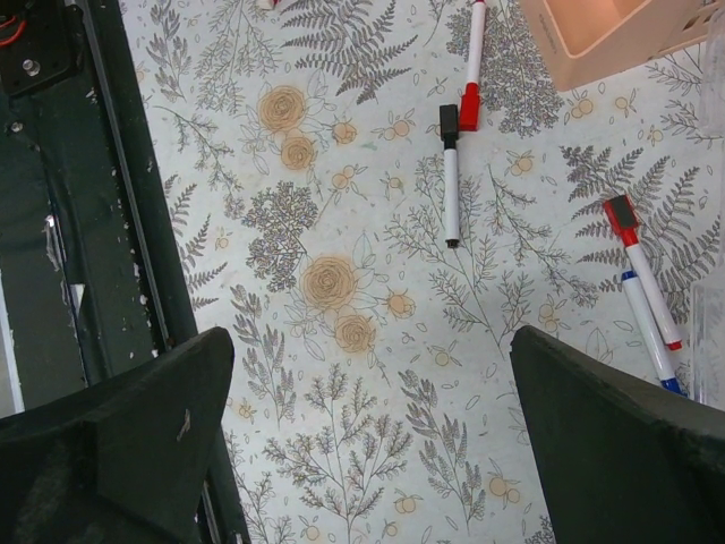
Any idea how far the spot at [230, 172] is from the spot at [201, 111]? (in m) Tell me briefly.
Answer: ~0.062 metres
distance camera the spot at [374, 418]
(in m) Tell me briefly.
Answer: It's roughly 0.338 metres from the lens.
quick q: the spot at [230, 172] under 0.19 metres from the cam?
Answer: no
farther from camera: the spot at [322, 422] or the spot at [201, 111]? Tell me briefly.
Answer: It's the spot at [201, 111].
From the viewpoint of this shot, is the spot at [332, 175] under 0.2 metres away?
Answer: no
